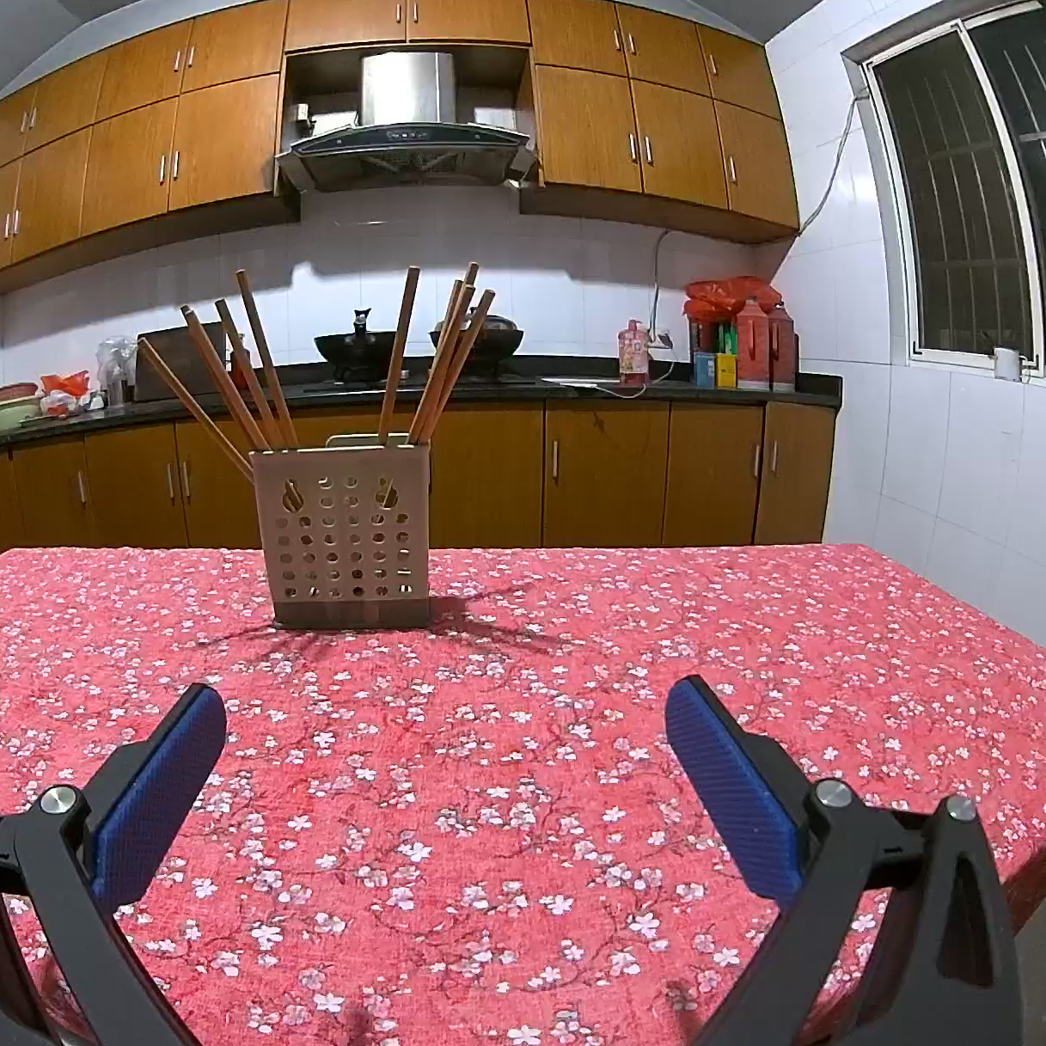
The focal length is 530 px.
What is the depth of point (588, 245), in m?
1.883
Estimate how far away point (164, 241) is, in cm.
173.9
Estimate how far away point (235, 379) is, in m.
1.910
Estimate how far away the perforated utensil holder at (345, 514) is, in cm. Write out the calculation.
Real size ≈ 12.6 cm
Edges: (261, 538), (427, 536)
Size in the image = √((427 − 261)² + (538 − 536)²) = 166 px
Distance = focal length × real size / size in the image = 530 × 12.6 / 166 = 40.2 cm
